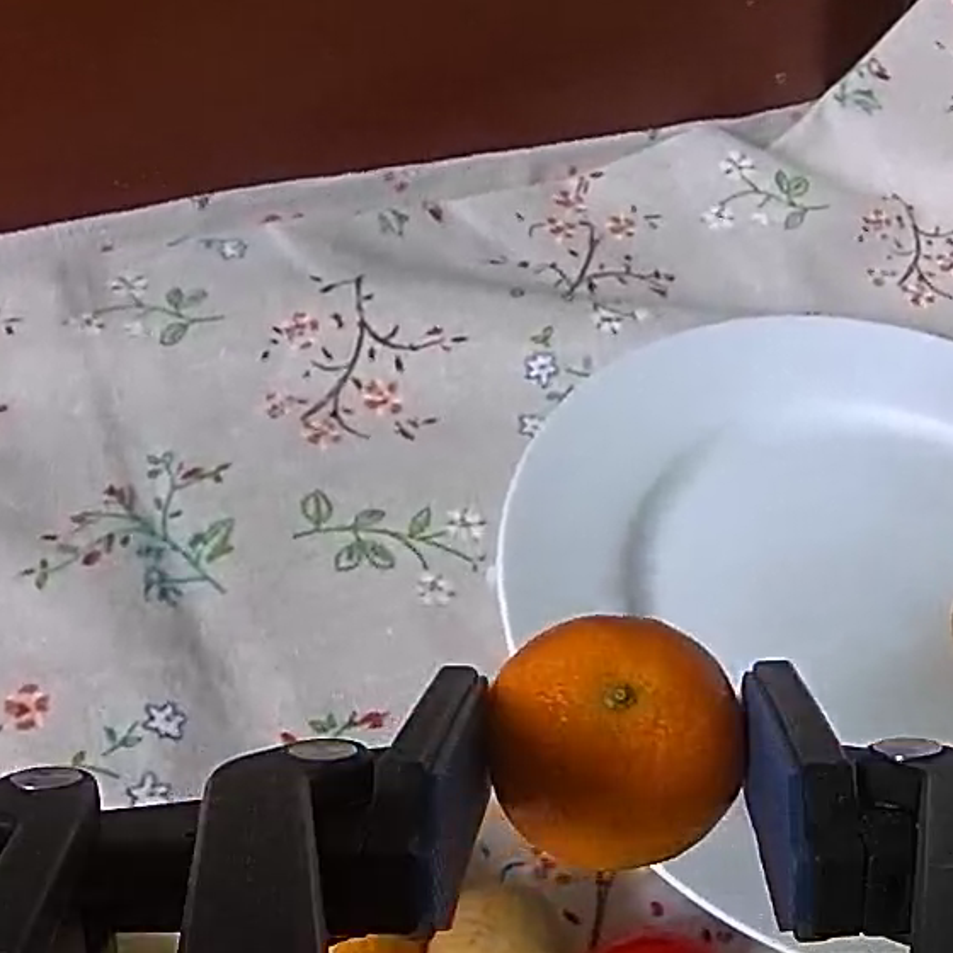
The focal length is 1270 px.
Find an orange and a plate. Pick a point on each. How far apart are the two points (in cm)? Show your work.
Orange: at (616, 742), depth ≈ 14.3 cm
Plate: at (795, 475), depth ≈ 33.6 cm
Difference in the image plane ≈ 5.0 cm
Depth difference = 33.6 - 14.3 = 19.3 cm
Total distance = √(difference in the image plane² + depth difference²) = √(5.0² + 19.3²) = 19.9 cm
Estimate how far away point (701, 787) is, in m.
0.14
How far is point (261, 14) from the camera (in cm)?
33.3
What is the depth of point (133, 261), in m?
0.34
